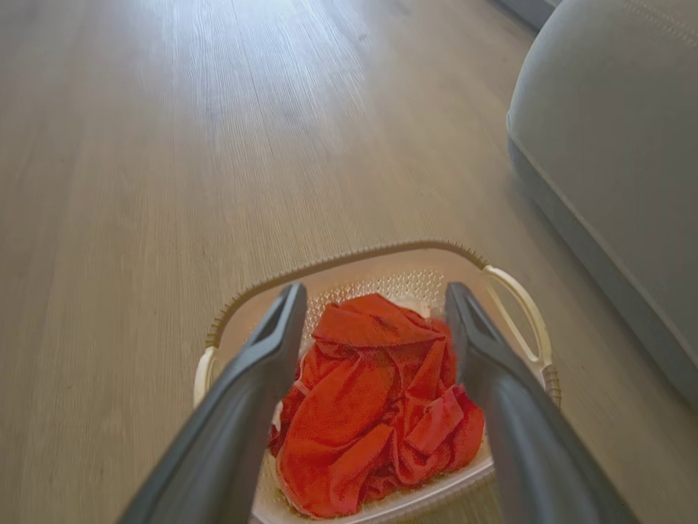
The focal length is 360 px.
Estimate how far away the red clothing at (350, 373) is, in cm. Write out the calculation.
Real span ~ 18.6 cm
Edges: (325, 309), (396, 488)
Apparent span = sqrt((396 - 325)**2 + (488 - 309)**2) = 193 px
Depth = focal length * real span / apparent span = 360 * 18.6 / 193 = 34.7 cm
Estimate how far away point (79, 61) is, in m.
0.89
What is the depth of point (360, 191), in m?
0.66
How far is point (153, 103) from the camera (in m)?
0.79
